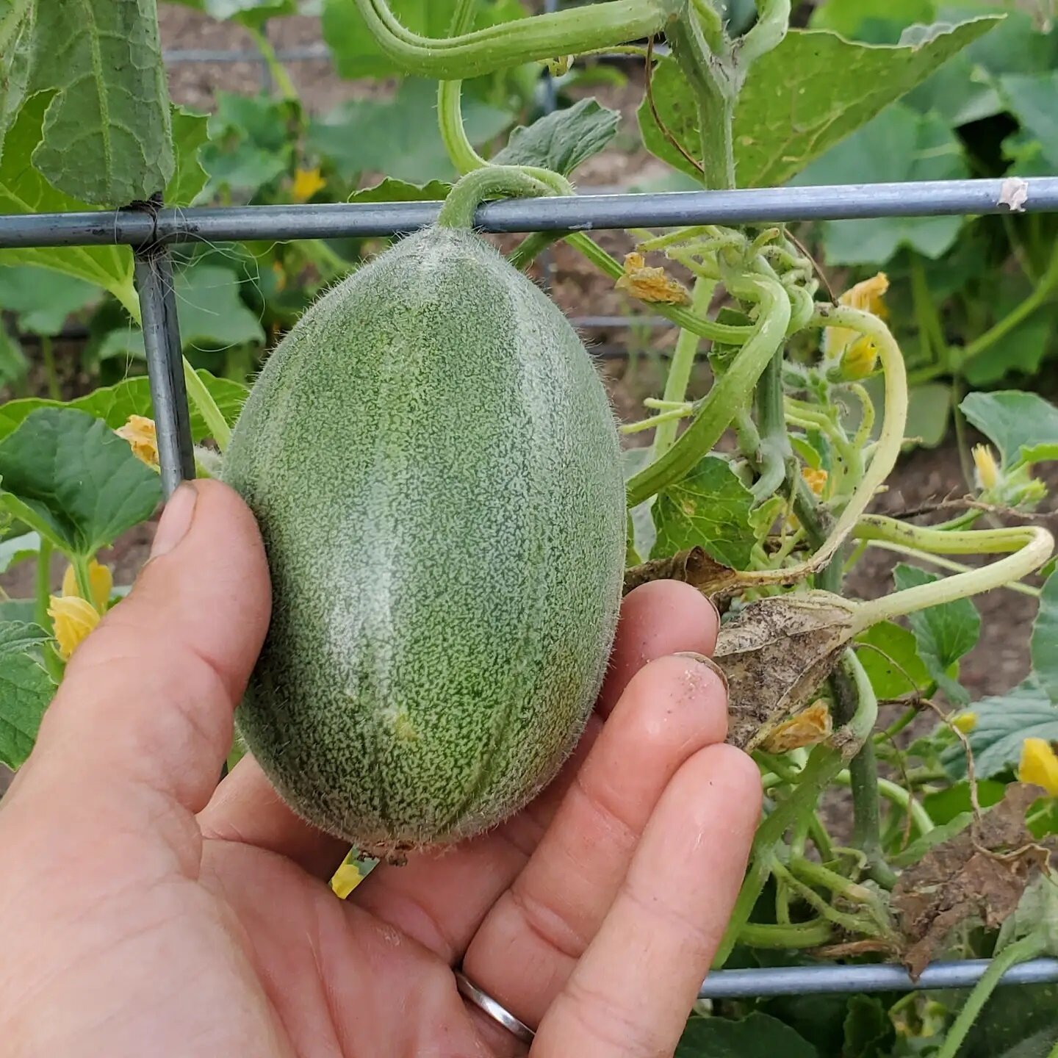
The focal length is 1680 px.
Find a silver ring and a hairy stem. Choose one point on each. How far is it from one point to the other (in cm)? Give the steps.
Silver ring: at (493, 1009), depth ~ 33.8 cm
Hairy stem: at (721, 391), depth ~ 31.1 cm
Gap in the image plane ~ 12.9 cm
Depth gap = 33.8 - 31.1 = 2.7 cm
Distance = sqrt(gap in the image plane**2 + depth gap**2) = sqrt(12.9**2 + 2.7**2) = 13.2 cm
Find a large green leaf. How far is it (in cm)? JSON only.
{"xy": [801, 101], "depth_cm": 35.5}
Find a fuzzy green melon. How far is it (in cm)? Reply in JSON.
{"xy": [430, 545], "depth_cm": 27.4}
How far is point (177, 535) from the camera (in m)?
0.29
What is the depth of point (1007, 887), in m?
0.34
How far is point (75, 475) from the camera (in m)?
0.35
